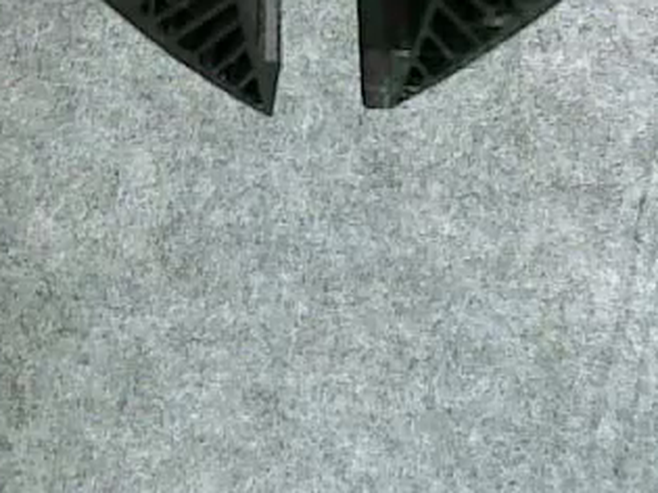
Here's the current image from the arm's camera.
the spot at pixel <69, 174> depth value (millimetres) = 262
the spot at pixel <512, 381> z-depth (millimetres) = 253
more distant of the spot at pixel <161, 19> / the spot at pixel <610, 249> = spot at pixel <610, 249>
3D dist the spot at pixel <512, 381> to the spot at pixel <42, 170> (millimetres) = 140
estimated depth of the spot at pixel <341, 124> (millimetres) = 265
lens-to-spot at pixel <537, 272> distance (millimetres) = 258
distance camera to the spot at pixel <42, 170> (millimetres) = 263
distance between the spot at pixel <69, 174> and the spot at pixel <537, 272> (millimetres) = 131
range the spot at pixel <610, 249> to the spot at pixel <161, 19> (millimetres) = 178
